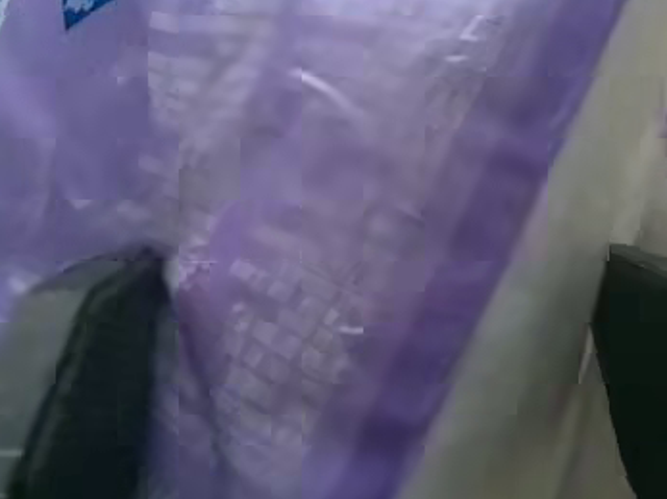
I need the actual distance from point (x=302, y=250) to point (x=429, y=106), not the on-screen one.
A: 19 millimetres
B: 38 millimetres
A
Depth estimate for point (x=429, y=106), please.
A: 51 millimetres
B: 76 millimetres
B
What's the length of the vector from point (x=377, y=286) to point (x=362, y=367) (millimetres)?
8 millimetres
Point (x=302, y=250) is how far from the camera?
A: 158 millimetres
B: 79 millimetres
B
